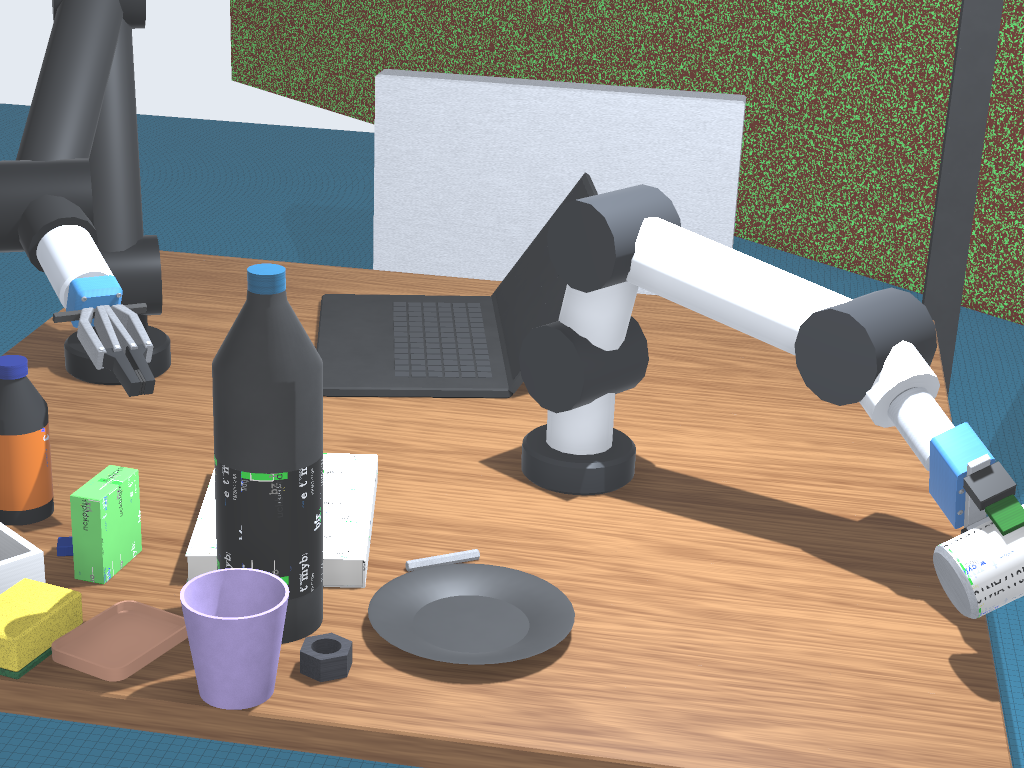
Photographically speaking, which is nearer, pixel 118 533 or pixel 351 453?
pixel 118 533

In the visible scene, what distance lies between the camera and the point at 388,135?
332.9 cm

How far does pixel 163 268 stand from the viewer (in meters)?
2.358

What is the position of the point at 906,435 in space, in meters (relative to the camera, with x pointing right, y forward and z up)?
(0.342, 1.506, -0.045)

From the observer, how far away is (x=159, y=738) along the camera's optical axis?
2500mm

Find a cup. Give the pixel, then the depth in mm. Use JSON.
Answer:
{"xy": [237, 643], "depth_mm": 1310}

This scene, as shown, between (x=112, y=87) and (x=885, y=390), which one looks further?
(x=112, y=87)

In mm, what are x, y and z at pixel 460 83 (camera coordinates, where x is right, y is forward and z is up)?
(-97, 3269, 566)

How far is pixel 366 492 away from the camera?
165.2 centimetres

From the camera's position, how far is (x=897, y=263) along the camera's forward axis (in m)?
4.620

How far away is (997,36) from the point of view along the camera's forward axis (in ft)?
7.917

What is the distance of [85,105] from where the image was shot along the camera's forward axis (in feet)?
5.904

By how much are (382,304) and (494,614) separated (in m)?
0.801

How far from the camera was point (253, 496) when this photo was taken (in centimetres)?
138.6

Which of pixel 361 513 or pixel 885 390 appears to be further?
pixel 361 513

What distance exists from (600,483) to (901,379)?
1.144ft

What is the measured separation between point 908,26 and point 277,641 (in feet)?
11.479

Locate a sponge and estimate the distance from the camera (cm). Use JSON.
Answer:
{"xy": [34, 623], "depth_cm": 137.9}

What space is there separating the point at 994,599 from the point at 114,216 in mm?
1048
